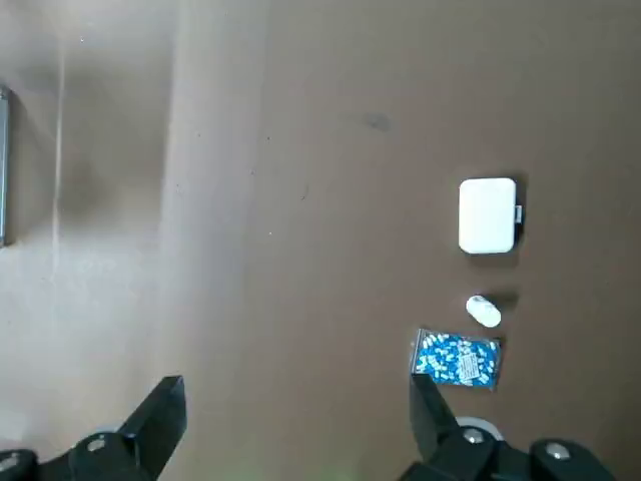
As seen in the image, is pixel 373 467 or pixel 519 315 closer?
pixel 519 315

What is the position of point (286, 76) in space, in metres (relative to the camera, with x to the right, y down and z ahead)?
(-0.050, -0.239, 0.559)

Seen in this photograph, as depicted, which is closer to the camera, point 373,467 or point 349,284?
point 349,284

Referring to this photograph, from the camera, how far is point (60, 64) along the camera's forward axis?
55.8 cm

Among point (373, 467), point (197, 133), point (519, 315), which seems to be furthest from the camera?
point (373, 467)

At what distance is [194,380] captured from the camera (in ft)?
2.09

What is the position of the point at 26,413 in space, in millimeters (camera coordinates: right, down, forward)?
(-496, 288, 648)

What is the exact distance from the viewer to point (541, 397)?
63.8 centimetres

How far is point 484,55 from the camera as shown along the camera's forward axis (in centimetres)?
55.3

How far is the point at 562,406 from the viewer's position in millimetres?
640

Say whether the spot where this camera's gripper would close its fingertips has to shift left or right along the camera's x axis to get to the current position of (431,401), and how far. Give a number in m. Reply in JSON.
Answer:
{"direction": "right", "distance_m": 0.041}

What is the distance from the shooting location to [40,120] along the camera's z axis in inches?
22.48

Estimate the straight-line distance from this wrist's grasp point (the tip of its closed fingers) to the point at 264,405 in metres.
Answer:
0.54

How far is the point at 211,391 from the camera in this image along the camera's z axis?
25.18 inches

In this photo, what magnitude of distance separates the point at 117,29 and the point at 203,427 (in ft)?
2.07

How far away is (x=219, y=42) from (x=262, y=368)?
501mm

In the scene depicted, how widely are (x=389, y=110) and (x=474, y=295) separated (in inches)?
12.34

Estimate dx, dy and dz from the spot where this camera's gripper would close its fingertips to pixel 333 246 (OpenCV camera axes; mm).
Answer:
(26, -49, 443)

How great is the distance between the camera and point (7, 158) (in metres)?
0.58

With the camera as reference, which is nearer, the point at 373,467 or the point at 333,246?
the point at 333,246

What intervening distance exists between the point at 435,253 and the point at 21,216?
0.64 meters

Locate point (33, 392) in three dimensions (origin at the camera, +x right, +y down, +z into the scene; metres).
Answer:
(-0.481, 0.250, 0.642)

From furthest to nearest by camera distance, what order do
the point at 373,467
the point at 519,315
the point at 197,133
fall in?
the point at 373,467 > the point at 519,315 > the point at 197,133

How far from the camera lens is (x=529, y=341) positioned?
2.042 ft

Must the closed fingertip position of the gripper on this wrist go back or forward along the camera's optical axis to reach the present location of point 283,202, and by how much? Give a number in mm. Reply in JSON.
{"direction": "forward", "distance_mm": 433}

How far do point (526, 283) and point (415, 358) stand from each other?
211 millimetres

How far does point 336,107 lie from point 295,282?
0.884 ft
